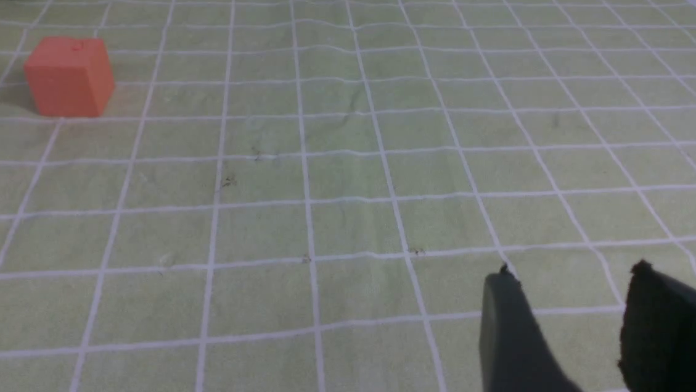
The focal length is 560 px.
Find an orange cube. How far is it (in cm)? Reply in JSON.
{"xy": [69, 76], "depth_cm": 33.2}
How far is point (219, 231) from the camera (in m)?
0.286
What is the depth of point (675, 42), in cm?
46.1
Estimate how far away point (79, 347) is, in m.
0.234
